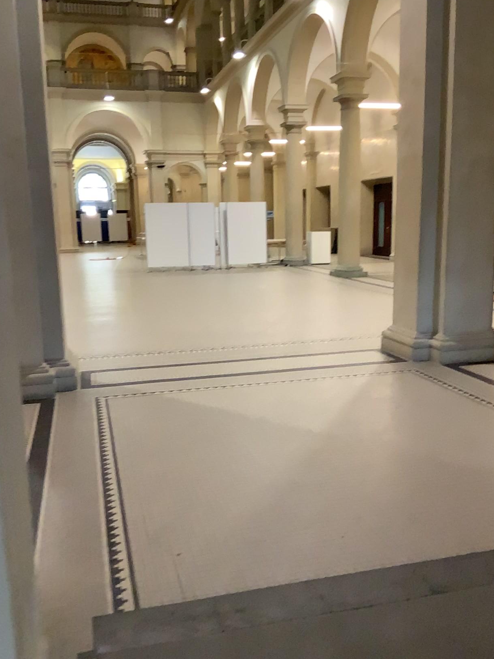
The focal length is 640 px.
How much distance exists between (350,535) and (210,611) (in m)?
0.84

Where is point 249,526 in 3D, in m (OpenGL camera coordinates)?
(0.02, -0.96, -3.13)

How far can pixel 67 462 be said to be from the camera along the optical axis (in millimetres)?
4024

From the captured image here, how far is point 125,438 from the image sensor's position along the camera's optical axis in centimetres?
447

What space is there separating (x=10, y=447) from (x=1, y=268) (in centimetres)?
44

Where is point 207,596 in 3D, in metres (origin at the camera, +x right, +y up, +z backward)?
(-0.16, -1.07, -2.58)

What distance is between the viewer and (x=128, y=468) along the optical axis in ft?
12.8

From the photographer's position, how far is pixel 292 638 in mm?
2321

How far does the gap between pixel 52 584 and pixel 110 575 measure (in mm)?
236

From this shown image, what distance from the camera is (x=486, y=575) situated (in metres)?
2.70

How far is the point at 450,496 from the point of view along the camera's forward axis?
3435 mm

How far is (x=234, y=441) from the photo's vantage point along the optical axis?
4.34 metres

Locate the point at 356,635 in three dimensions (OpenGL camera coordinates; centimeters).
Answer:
(40, -111, -233)

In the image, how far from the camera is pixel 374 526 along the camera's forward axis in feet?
10.2

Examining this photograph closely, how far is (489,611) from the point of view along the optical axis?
96.8 inches

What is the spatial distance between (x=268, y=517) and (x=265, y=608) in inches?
29.3
